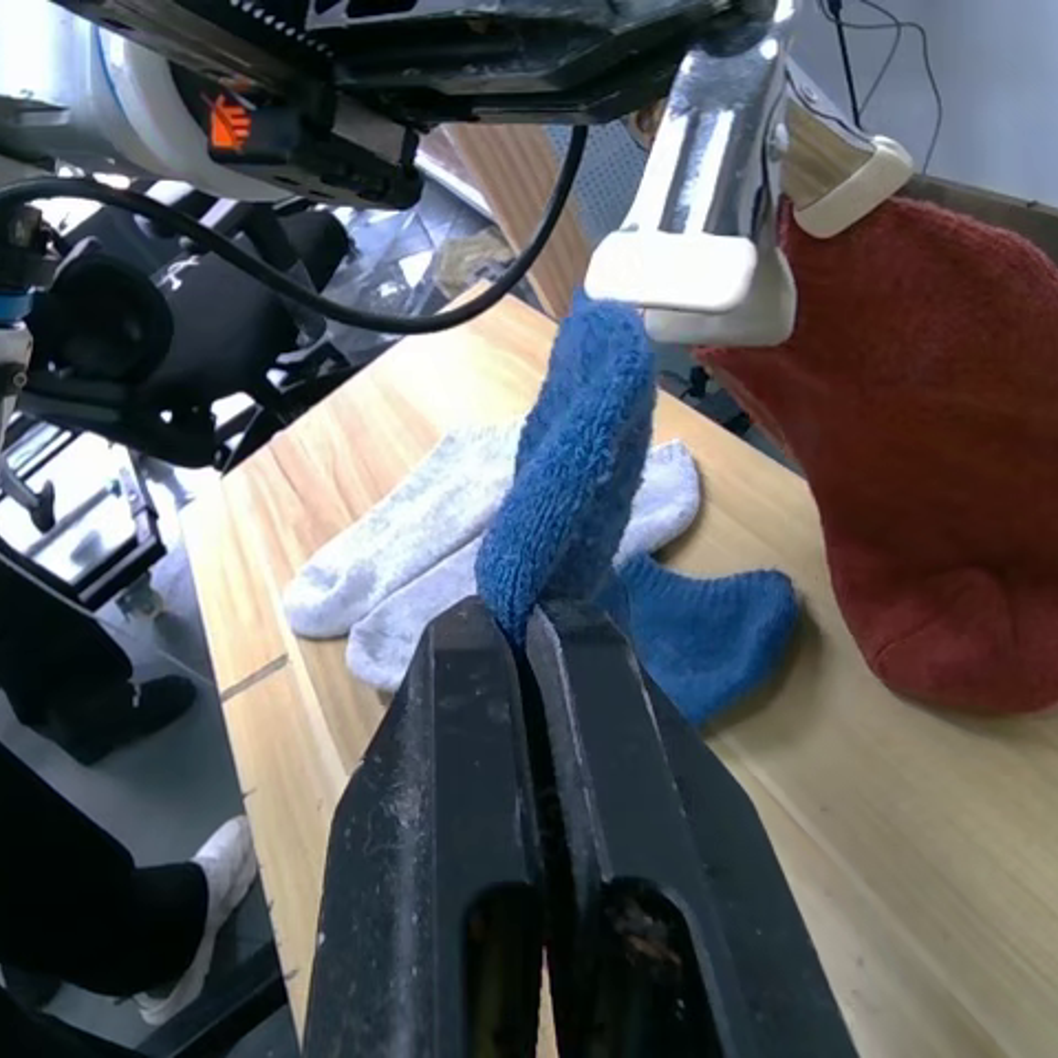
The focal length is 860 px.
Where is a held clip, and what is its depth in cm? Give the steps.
Position in the image: (702, 203)
Edge pixels: (689, 54), (691, 345)
Size in pixels = √((691 - 689)² + (345 - 54)²) = 291 px
Physical size ≈ 4.1 cm
Depth = focal length · physical size / size in pixels = 860 · 4.1 / 291 = 12.1 cm
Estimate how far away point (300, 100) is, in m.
0.15
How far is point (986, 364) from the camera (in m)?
0.20
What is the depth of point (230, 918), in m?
1.22
